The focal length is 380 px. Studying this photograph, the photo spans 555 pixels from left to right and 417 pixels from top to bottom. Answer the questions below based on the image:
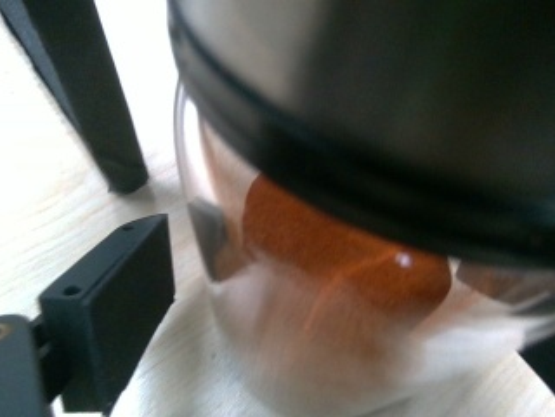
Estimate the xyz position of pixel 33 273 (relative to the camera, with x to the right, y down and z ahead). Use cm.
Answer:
(-7.7, 2.0, 11.9)

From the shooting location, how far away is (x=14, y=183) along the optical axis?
13.6 cm

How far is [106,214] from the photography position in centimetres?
13.3

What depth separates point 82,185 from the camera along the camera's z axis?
139 mm

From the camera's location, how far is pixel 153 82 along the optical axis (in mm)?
177

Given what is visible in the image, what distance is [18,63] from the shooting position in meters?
0.175

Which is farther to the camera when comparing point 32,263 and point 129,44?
point 129,44

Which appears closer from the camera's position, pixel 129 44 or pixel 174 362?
pixel 174 362

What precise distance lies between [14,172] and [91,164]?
26mm

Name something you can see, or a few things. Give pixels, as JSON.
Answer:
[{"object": "jar", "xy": [333, 261]}]

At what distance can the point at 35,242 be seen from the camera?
0.125 meters

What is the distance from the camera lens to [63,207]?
132mm

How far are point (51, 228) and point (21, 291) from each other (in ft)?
0.072

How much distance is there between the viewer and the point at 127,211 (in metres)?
0.136

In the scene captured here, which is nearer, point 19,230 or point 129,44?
point 19,230

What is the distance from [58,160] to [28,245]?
0.037 metres

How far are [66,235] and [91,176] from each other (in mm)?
26

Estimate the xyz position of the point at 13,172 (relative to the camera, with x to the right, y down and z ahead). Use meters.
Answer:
(-0.097, -0.013, 0.139)
